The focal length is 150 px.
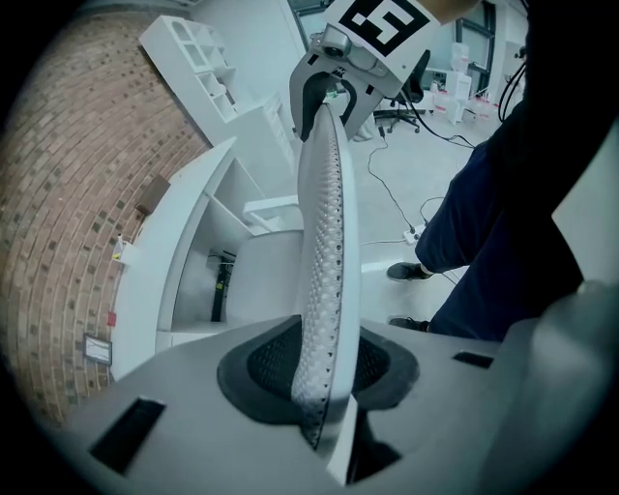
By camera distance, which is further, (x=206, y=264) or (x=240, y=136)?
(x=240, y=136)

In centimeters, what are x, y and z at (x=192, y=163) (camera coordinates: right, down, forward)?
(-66.0, -44.9, 62.0)

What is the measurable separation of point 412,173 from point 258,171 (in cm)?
147.1

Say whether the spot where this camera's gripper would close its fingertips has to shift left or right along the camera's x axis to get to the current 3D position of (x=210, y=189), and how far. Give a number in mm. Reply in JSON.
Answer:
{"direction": "left", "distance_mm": 408}

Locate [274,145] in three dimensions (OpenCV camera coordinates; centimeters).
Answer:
(-32.5, -87.0, 112.1)

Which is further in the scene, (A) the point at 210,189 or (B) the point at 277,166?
(B) the point at 277,166

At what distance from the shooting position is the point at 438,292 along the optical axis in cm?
66.9

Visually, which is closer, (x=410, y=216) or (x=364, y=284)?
(x=364, y=284)

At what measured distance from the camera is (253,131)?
0.98 meters

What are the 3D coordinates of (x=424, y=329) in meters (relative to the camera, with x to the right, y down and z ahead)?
(0.551, 0.417, 0.546)

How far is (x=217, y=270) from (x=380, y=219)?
1.28 metres

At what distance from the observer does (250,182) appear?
0.81 meters

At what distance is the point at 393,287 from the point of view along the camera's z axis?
76.4cm

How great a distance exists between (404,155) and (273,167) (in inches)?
53.03

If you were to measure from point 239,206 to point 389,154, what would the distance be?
1.51 metres

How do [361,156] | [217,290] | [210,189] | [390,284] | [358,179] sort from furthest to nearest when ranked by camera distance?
[361,156], [358,179], [217,290], [390,284], [210,189]

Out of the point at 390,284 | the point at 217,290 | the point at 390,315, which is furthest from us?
the point at 217,290

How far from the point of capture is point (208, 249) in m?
0.90

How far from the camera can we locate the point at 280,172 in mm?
1373

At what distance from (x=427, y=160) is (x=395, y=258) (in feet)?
3.81

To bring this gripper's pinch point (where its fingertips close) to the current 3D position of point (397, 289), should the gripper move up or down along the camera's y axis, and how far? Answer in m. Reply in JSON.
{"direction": "down", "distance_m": 0.211}

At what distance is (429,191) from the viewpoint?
3.131 feet

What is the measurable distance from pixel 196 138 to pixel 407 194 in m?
1.84

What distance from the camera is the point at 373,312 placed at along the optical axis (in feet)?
2.41

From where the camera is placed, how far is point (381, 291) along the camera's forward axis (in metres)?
0.77

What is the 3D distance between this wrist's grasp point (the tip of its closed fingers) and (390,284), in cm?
82.7

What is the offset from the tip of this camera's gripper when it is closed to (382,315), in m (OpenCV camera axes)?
(0.386, 0.344, 0.602)
